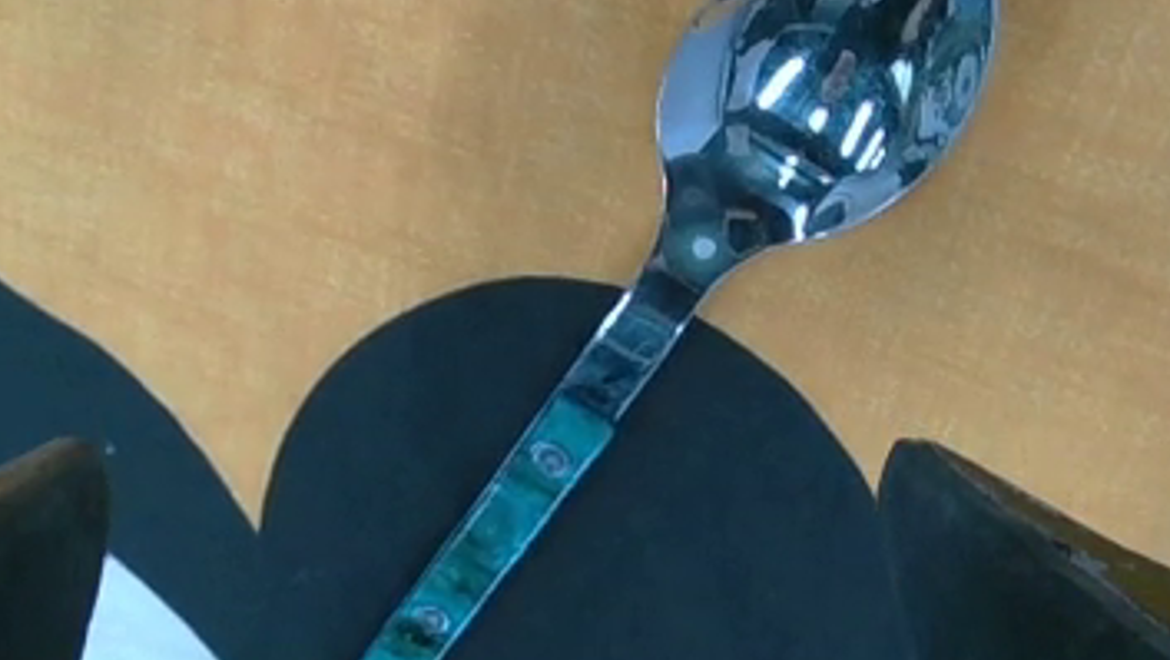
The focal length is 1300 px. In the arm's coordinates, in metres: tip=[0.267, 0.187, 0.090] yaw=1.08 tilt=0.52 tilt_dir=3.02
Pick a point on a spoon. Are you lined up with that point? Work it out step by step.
Spoon: at (624, 373)
Spot straight below the gripper: (587, 238)
Error right in the image ≈ 0.007 m
Error up in the image ≈ -0.022 m
Image right, in the arm's axes = (cos(yaw), sin(yaw)) = (cos(1.08), sin(1.08)) = (0.471, 0.882)
Image up, in the arm's axes = (-sin(yaw), cos(yaw)) = (-0.882, 0.471)
Move = error right × image right + error up × image up = 0.007 × (0.471, 0.882) + (-0.022) × (-0.882, 0.471) = (0.023, -0.004) m
New position = tip + move = (0.267, 0.187) + (0.023, -0.004) = (0.290, 0.183) m
Distance to move = √(0.023² + (-0.004)²) = 0.023 m
Lined up (within 0.02 m)? 0.023 ≥ 0.02, so no
